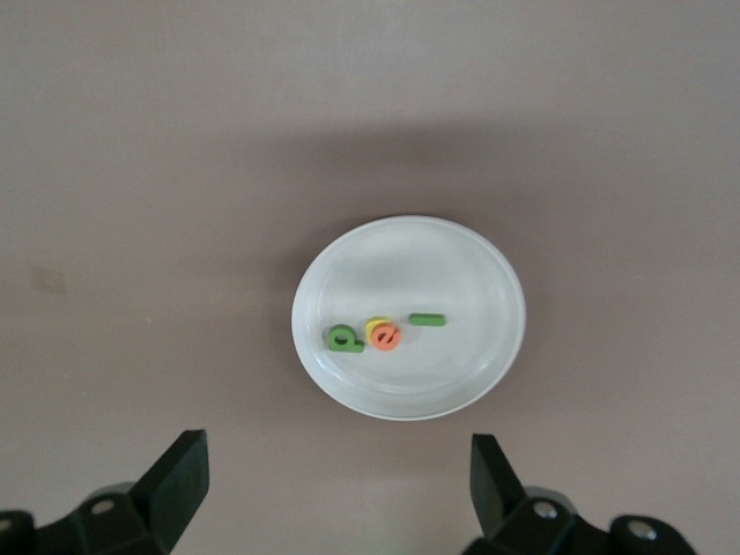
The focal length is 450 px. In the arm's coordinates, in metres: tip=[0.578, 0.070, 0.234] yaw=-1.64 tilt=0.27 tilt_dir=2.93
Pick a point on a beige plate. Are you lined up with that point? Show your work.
Beige plate: pixel (463, 278)
Going straight down, the gripper lands at: (367, 249)
Gap right in the picture ≈ 0.082 m
Gap up in the picture ≈ -0.026 m
Picture right, in the arm's axes = (cos(yaw), sin(yaw)) = (cos(-1.64), sin(-1.64)) = (-0.069, -0.998)
Picture up, in the arm's axes = (-sin(yaw), cos(yaw)) = (0.998, -0.069)
Move = gap right × picture right + gap up × picture up = 0.082 × (-0.069, -0.998) + (-0.026) × (0.998, -0.069) = (-0.032, -0.080) m
Goal = tip + move = (0.578, 0.070) + (-0.032, -0.080) = (0.546, -0.010) m
Length of the move = √((-0.032)² + (-0.080)²) = 0.086 m
Lined up (within 0.02 m)? 0.086 ≥ 0.02, so no
